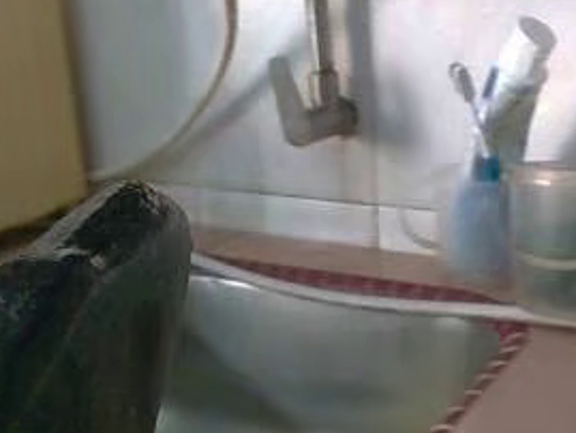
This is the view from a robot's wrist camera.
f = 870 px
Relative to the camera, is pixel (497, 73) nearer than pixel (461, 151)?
Yes.
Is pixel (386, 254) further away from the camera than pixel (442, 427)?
Yes.
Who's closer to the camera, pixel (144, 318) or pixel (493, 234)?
Pixel (144, 318).
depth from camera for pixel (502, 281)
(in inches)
23.0 inches.
